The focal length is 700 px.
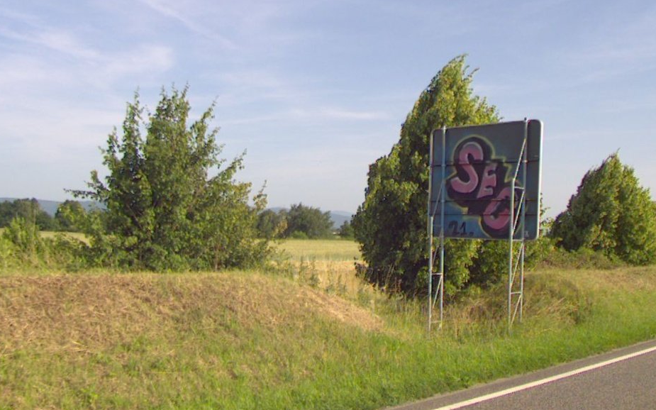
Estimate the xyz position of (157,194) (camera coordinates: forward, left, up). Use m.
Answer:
(10.93, 2.69, 0.17)

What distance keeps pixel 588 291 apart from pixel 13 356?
15.5 metres

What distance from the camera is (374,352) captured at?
9.27m

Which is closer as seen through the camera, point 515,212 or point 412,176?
point 515,212

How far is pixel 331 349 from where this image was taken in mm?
8730

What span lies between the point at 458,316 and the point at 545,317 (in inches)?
117

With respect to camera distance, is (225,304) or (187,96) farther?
(187,96)

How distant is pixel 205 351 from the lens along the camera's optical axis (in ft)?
24.4

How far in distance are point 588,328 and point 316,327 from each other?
7.02 meters

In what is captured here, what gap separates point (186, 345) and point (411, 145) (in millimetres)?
13664

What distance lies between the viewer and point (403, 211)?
64.2 ft

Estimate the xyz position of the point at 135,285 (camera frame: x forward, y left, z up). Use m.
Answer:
(8.04, 2.26, -0.90)

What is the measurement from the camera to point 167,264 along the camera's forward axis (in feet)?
36.5

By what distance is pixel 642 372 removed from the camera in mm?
9473

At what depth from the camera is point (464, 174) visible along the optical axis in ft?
50.5

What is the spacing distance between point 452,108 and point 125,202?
34.2 feet

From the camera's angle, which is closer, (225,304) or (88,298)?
(88,298)

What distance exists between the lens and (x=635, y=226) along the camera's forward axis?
30463 mm

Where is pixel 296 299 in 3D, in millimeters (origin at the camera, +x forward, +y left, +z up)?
(9639, 439, -1252)

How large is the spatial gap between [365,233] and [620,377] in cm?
1032

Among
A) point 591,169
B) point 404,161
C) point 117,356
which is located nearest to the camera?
point 117,356

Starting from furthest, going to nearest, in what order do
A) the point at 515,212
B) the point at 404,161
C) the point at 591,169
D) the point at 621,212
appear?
the point at 591,169
the point at 621,212
the point at 404,161
the point at 515,212

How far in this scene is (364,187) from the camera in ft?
65.6
